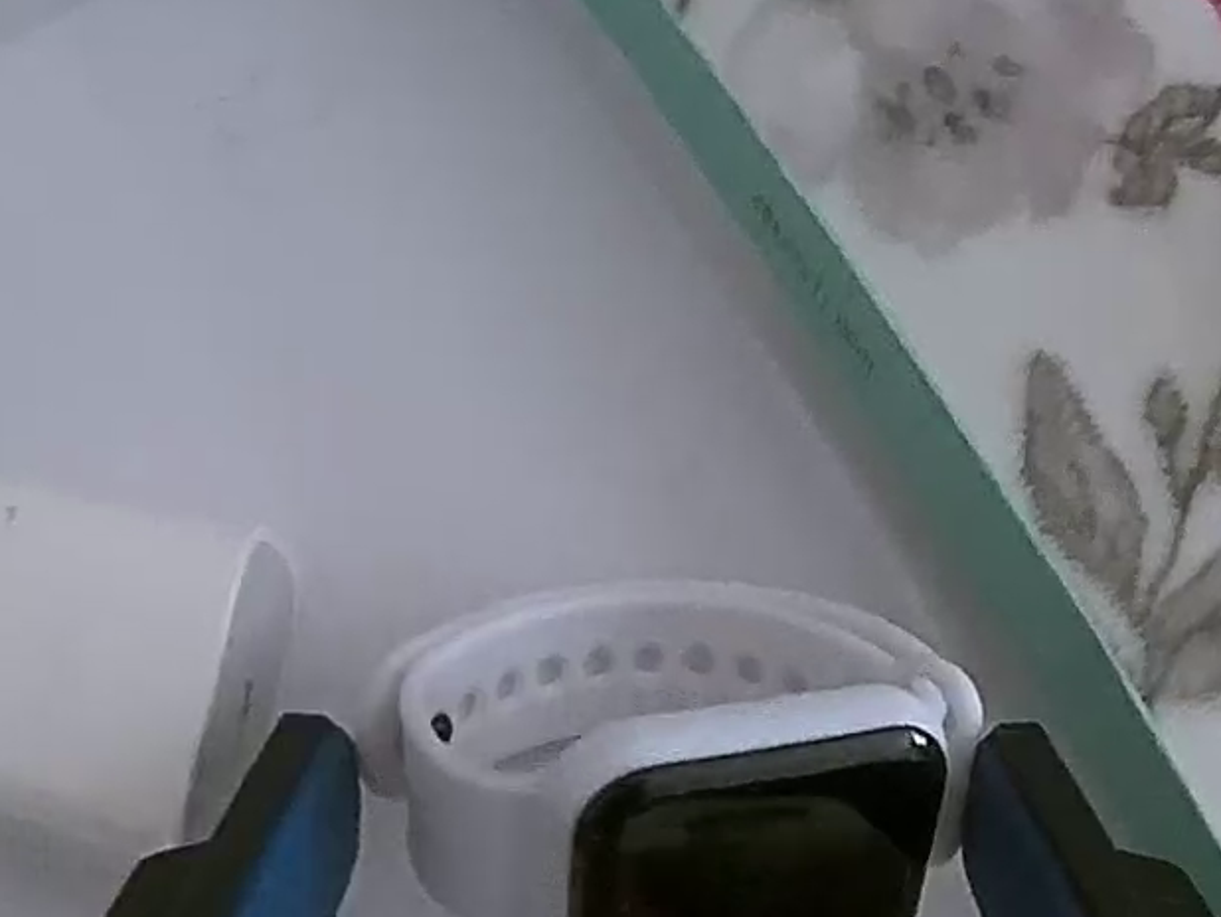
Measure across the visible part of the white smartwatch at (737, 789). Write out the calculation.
True span: about 5.1 cm
Endpoints: (409, 831), (966, 761)
Apparent span = sqrt((966 - 409)^2 + (831 - 761)^2) = 561 px
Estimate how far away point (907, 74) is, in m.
0.187
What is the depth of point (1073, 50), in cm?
19.1
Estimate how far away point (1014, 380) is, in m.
0.170
